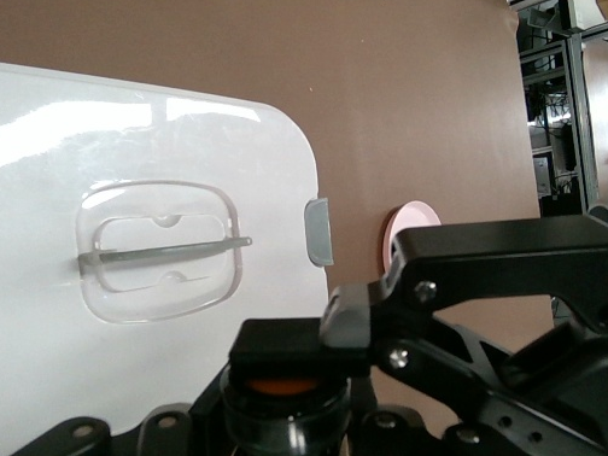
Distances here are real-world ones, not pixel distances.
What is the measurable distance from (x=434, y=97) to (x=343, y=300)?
873 mm

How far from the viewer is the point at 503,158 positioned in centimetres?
112.6

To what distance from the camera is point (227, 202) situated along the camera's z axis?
1.245 ft

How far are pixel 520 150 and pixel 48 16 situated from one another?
1121mm

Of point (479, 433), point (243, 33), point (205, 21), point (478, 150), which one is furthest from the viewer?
point (478, 150)

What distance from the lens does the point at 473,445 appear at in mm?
104

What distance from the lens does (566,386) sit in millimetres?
113

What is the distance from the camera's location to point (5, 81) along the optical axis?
0.27 meters

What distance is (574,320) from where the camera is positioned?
0.405 ft

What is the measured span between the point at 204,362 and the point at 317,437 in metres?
0.26

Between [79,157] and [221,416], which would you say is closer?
[221,416]

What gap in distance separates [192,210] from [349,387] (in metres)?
0.26

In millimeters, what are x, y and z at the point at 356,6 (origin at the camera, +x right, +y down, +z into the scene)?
(86, -364, 758)

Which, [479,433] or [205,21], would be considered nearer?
[479,433]

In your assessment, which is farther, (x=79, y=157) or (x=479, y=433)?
(x=79, y=157)

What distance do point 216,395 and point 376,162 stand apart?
0.67 metres

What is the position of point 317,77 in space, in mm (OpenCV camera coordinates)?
(21, -220, 682)

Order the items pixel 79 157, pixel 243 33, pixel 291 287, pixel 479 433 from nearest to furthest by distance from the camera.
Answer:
pixel 479 433 → pixel 79 157 → pixel 291 287 → pixel 243 33

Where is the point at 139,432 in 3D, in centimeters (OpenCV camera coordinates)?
(-4.0, 5.0, 11.6)

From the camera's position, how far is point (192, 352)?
0.35 m

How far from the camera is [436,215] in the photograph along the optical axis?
859mm

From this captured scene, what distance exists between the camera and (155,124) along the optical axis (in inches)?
13.33

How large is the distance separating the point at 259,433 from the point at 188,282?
0.25m
